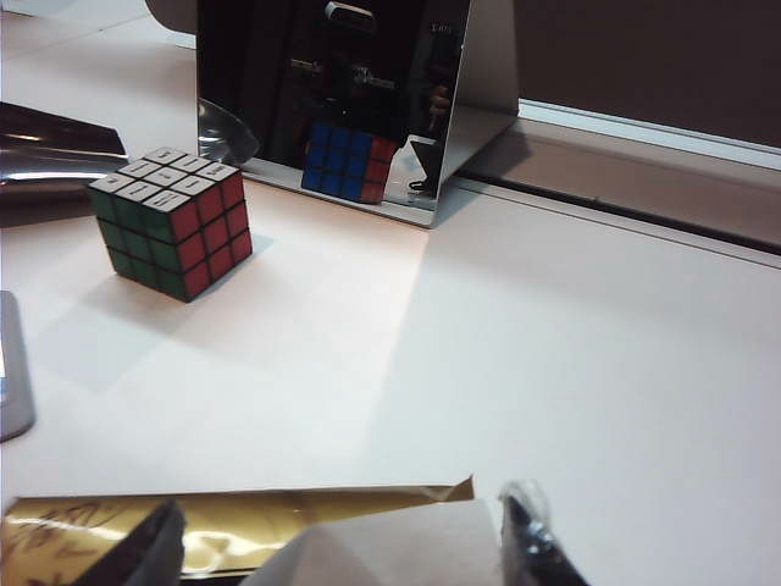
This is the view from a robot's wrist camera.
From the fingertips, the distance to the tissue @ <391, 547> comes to 16 mm.
